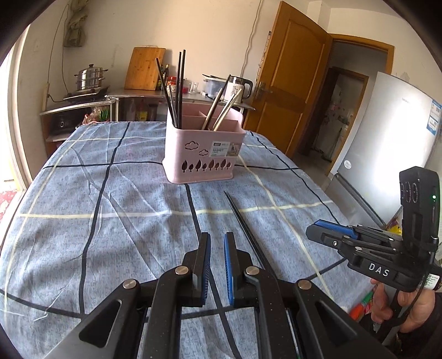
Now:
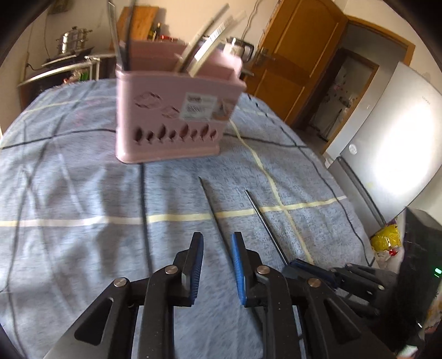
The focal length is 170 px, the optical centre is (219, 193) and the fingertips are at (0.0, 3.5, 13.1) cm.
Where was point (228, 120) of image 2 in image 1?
[237, 155]
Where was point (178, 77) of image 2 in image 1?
[208, 132]
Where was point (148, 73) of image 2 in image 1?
[192, 130]
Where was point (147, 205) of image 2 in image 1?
[194, 205]
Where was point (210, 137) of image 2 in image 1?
[227, 167]
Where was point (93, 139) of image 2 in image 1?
[147, 167]
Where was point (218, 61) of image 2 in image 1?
[227, 116]
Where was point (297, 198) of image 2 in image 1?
[287, 202]
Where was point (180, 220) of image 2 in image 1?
[214, 213]
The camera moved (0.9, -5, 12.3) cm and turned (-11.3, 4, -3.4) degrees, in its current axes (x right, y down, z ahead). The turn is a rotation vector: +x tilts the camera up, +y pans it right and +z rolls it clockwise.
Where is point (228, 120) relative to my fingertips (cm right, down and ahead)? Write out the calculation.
Match in image 1: (237, 155)
Lens distortion: small
With the camera's turn undone = (237, 155) rotated by (11.3, -4, 3.4) degrees = (229, 119)
Parallax in x = 229 - 228 = 1 px, too small to triangulate
Depth by eye ≈ 20.8 cm
Right of the camera ≈ 1.3 cm
Down from the camera ≈ -9.6 cm
From the fingertips = (right, down, depth) - fingertips = (1.3, -9.6, 20.8) - (0.0, 3.5, 13.1) = (1.3, -13.1, 7.7) cm
Between the fingers? no
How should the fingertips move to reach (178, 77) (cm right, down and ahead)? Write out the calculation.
Match in image 1: (208, 132)
Lens distortion: too large to triangulate
Depth by eye ≈ 13.0 cm
Right of the camera ≈ -3.8 cm
Down from the camera ≈ -10.9 cm
From the fingertips = (right, down, depth) - fingertips = (-3.8, -10.9, 13.0) - (0.0, 3.5, 13.1) = (-3.8, -14.4, -0.1) cm
Between the fingers? no
